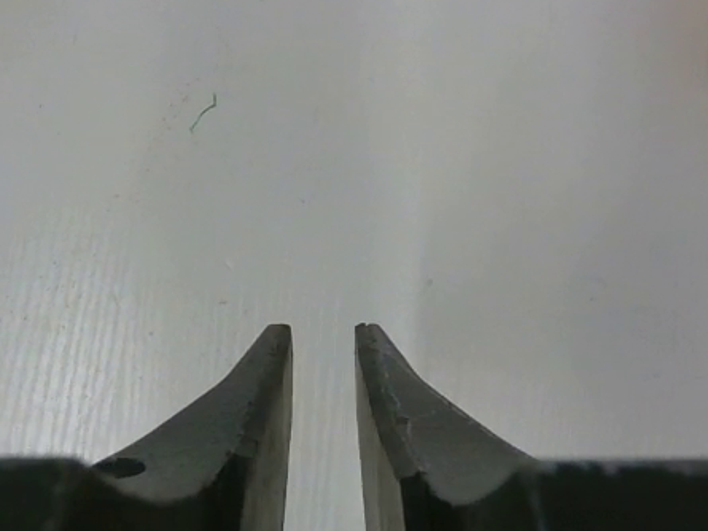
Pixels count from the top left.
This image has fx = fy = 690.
Q1. distance from the surface at (215,53) to the surface at (454,54)?
[A] 0.09 meters
[B] 0.17 meters
[C] 0.05 meters
[D] 0.31 meters
A1. A

Q2. Range to the surface at (276,426)?
[A] 0.16 meters
[B] 0.09 meters
A2. B

Q3. The surface at (602,255) — depth?
[A] 0.13 meters
[B] 0.18 meters
[C] 0.26 meters
A3. C

Q4. Along the viewing direction, how far away is the surface at (454,54)?
[A] 0.26 meters
[B] 0.13 meters
A4. A

Q5. How far is the surface at (239,279) located from the surface at (514,142)?
[A] 0.25 meters
[B] 0.11 meters
A5. B

Q6. Distance of the surface at (239,279) from the lens?
[A] 0.17 meters
[B] 0.25 meters
A6. B

